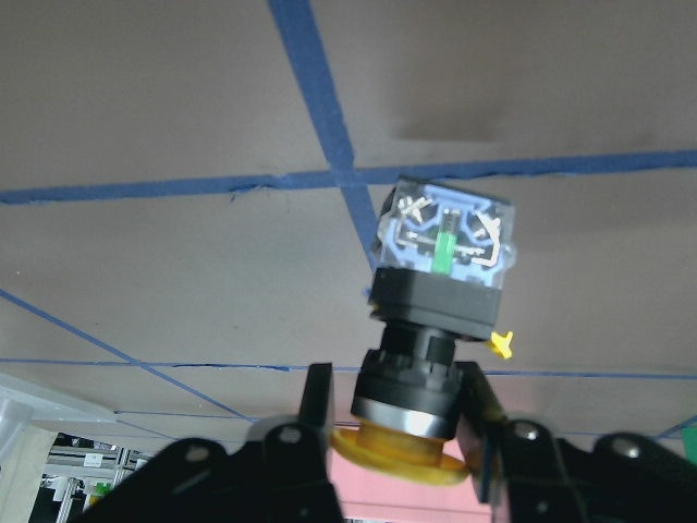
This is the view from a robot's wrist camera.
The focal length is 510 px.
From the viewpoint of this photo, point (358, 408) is 5.3 inches away.
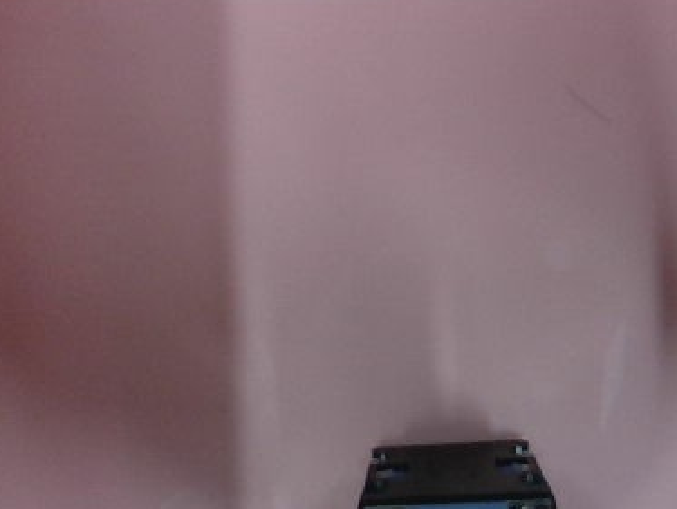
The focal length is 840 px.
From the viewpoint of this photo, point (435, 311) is 6.4 inches away.
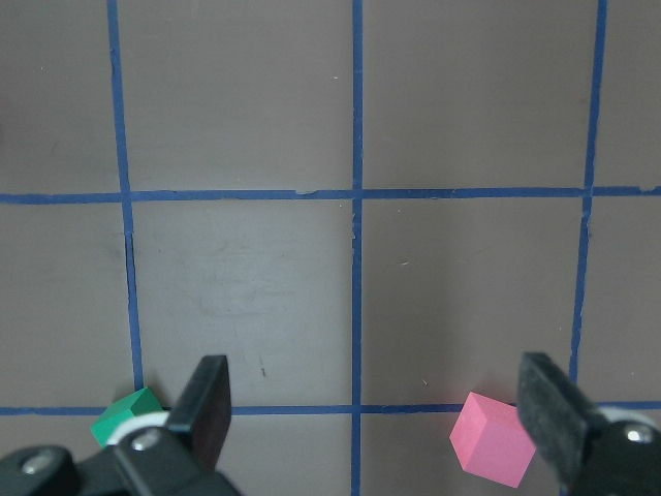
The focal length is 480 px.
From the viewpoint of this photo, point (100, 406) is 20.9 inches away.
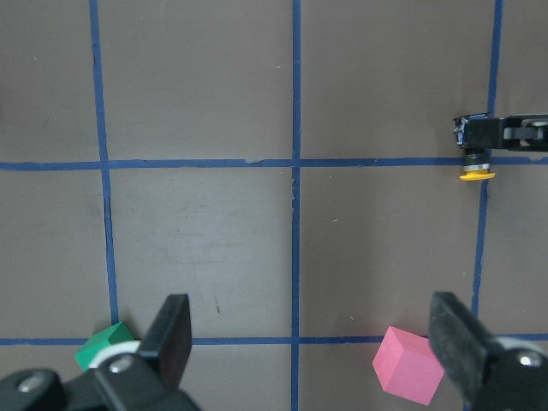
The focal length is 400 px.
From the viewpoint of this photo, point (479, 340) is 4.3 inches away.
